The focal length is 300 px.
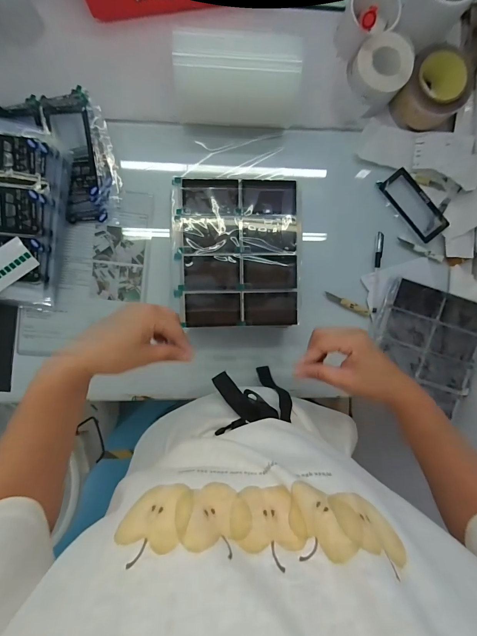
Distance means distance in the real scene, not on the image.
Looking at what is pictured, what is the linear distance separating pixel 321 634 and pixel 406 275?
53.6cm

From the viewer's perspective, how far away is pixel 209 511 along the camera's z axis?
199 mm

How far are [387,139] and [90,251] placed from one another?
0.58m

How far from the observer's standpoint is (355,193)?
558 mm

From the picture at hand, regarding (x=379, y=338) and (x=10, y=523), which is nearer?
(x=10, y=523)

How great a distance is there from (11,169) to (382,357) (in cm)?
59.2

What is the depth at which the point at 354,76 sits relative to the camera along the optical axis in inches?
19.60

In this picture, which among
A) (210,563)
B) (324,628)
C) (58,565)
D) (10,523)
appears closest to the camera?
(324,628)

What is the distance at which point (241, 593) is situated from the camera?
0.504ft

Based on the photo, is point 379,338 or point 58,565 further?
point 379,338

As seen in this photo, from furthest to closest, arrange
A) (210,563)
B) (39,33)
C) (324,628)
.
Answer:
(39,33) → (210,563) → (324,628)

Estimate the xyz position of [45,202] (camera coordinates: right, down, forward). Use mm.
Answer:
(-307, -183, 472)

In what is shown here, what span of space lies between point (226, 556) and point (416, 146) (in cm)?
68.0

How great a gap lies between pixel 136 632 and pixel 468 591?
0.18m

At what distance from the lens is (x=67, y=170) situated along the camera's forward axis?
48.6cm

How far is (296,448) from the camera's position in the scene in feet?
0.90

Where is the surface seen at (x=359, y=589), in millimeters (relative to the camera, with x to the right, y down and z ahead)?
(62, 141, 154)

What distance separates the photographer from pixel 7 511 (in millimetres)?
235

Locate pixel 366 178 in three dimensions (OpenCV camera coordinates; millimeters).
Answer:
(236, -258, 550)

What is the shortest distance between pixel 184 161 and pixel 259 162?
140 mm

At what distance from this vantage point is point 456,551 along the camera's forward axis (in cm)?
20.5

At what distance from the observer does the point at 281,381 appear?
0.58 metres

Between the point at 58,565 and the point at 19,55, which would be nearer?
the point at 58,565
